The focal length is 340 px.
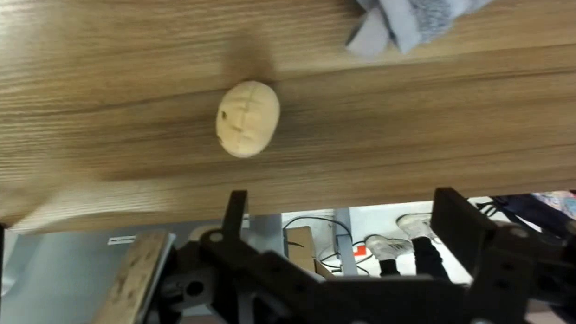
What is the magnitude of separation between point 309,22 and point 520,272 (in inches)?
6.52

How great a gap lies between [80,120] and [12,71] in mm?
48

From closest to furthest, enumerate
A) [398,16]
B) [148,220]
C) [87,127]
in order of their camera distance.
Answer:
[398,16], [87,127], [148,220]

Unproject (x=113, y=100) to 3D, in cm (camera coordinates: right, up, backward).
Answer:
(-12.0, 4.2, -23.4)

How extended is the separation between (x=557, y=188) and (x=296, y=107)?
10.59 inches

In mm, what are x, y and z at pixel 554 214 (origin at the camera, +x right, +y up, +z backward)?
(901, -177, -1159)

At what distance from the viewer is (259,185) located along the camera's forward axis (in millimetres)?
299

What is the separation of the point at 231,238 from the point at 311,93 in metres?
0.149

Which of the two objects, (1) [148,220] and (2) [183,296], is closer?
(2) [183,296]

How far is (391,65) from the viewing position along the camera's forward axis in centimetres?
22.4

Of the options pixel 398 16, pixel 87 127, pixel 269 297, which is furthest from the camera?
pixel 87 127

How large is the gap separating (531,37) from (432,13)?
0.071 metres

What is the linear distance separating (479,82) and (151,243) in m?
0.233

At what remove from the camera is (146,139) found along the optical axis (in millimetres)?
259

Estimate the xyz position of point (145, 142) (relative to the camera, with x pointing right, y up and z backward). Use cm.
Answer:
(-11.0, 1.5, -26.1)

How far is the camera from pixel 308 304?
2.98 inches

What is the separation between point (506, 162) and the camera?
294mm

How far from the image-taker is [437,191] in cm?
15.9

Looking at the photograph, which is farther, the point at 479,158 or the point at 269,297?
the point at 479,158

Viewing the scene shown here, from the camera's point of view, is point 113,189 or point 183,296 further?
point 113,189

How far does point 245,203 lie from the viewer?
0.141 metres

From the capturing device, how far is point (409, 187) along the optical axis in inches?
12.21

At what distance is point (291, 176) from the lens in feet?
0.962
